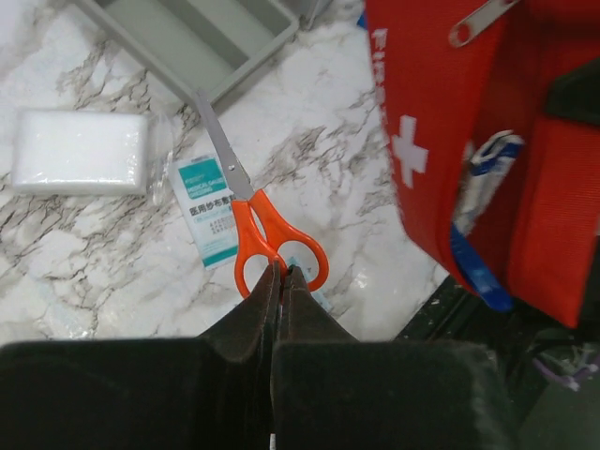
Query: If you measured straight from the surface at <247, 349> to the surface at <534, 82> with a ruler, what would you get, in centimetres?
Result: About 16.9 centimetres
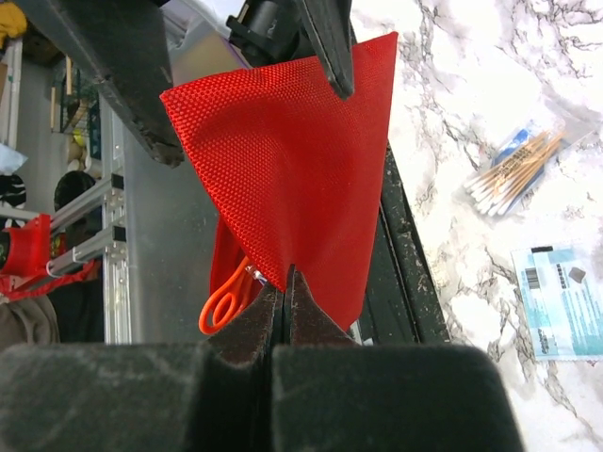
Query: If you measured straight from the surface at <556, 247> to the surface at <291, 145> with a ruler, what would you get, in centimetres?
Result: About 32.1 centimetres
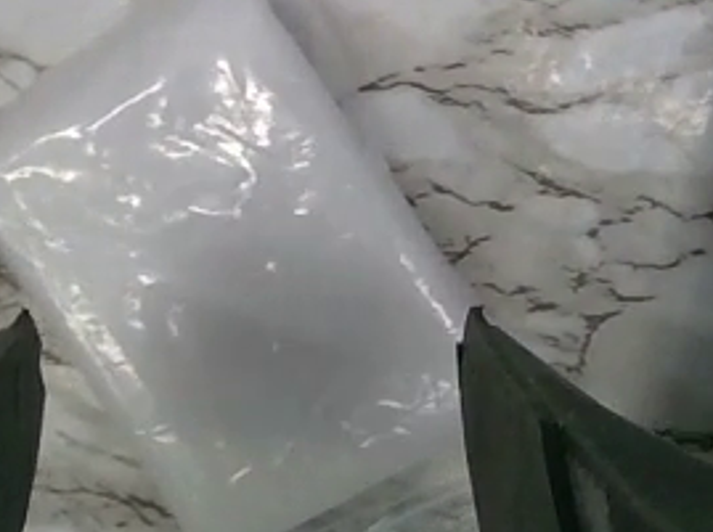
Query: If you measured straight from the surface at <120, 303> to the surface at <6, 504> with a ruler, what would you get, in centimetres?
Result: About 6.9 centimetres
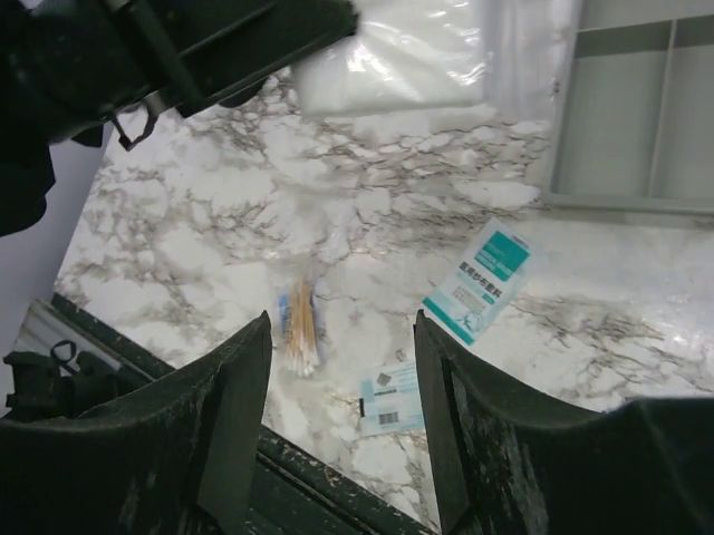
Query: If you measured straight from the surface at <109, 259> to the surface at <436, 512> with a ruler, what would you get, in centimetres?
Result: About 57.3 centimetres
